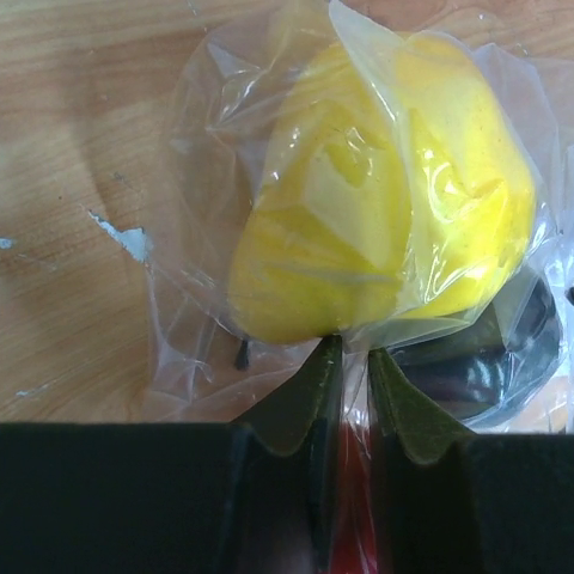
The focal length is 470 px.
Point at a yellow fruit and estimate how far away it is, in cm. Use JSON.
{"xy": [384, 218], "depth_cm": 10.7}
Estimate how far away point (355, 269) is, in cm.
11.1
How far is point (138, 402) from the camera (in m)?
0.14
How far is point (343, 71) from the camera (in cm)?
10.7
